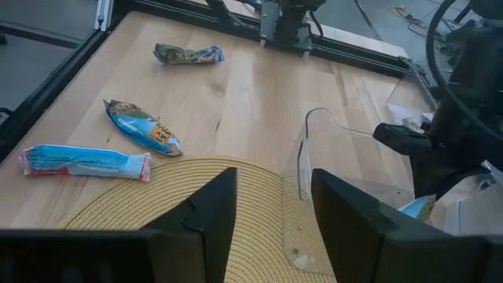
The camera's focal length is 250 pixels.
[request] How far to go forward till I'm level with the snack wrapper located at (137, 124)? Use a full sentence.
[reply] The fingertips would come level with the snack wrapper located at (137, 124) after a forward move of 22.6 cm.
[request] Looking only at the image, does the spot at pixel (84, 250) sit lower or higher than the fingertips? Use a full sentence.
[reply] In the image, the spot at pixel (84, 250) appears lower than the fingertips.
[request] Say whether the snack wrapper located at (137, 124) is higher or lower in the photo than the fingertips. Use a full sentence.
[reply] The snack wrapper located at (137, 124) is higher in the photo.
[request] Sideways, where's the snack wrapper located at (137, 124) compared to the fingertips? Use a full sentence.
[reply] Lining my fingers up with the snack wrapper located at (137, 124) takes a sideways move of 16.1 cm left.
